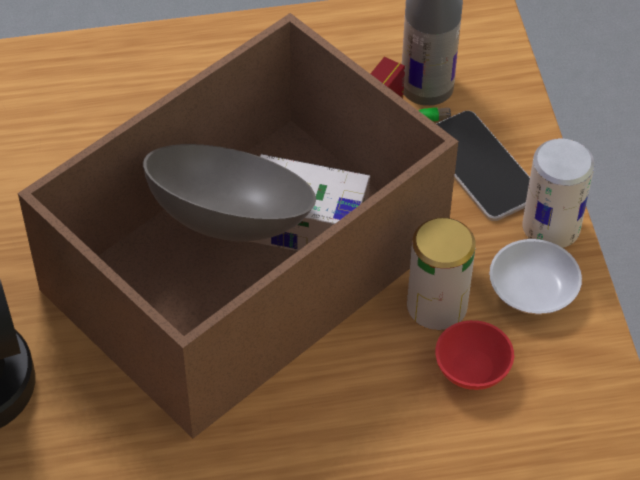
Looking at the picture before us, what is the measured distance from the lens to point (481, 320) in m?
1.790

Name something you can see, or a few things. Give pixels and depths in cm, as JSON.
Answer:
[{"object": "can", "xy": [558, 191], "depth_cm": 176.3}]

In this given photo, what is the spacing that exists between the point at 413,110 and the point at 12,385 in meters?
0.510

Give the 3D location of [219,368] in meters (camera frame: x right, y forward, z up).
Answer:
(-0.101, 1.644, -0.129)

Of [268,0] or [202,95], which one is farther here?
[268,0]

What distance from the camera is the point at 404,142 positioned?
1.788 m

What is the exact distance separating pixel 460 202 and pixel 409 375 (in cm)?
24.5

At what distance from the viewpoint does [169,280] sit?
5.960ft

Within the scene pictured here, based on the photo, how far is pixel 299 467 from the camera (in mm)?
1678

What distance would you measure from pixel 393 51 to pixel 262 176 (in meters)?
0.317

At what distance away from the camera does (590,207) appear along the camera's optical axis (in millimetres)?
2828

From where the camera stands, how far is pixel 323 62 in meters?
1.823

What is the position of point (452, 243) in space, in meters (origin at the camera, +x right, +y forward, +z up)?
(0.137, 1.700, -0.004)

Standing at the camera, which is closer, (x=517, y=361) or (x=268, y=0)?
(x=517, y=361)

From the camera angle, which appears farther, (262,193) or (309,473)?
(262,193)

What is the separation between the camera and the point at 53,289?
177.0cm

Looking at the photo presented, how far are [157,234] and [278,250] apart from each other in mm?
139

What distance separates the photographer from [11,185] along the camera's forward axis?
1901mm
